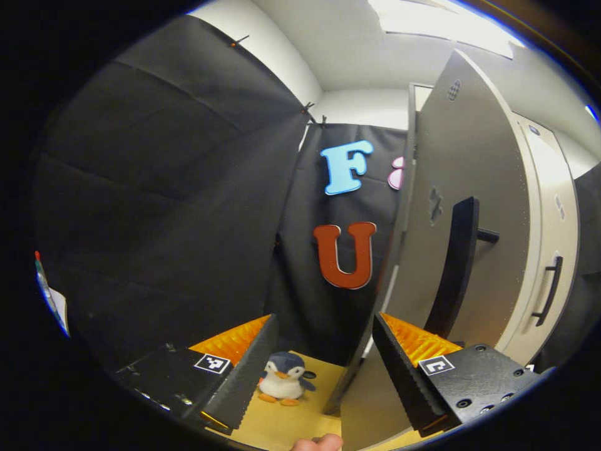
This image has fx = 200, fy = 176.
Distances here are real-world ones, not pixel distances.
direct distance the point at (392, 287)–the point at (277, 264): 669 mm.
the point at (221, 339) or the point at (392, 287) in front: The point at (221, 339).
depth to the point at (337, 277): 821 mm.
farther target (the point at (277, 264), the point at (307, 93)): The point at (307, 93).
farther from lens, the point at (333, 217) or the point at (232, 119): The point at (333, 217).
